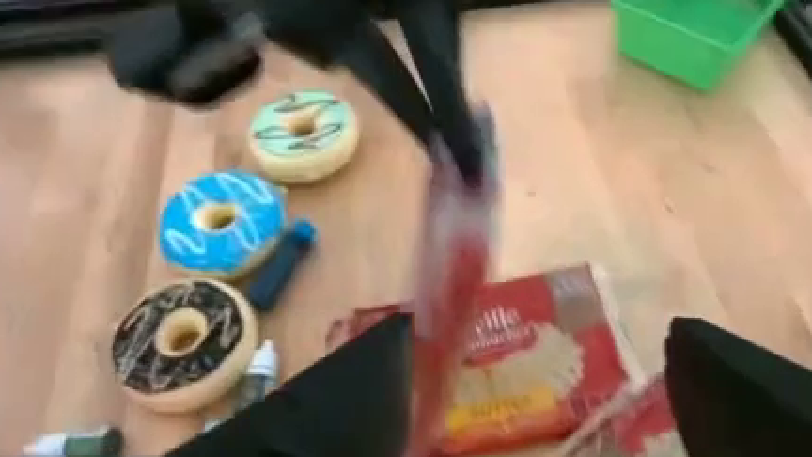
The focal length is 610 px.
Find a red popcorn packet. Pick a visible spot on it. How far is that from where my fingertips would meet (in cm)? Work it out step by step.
Where the fingertips would meet: at (537, 336), depth ~ 10.9 cm
Red popcorn packet: at (547, 363), depth ~ 35.7 cm
Forward = object depth - fingertip depth = 35.7 - 10.9 = 24.8 cm
Right of the fingertips ~ 3.0 cm
Down from the fingertips ~ 5.9 cm
Total distance = sqrt(forward**2 + right**2 + down**2) = sqrt(24.8**2 + 3.0**2 + 5.9**2) = 25.7 cm
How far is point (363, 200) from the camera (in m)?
0.443
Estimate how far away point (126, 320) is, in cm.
35.7
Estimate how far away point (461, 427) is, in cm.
33.2
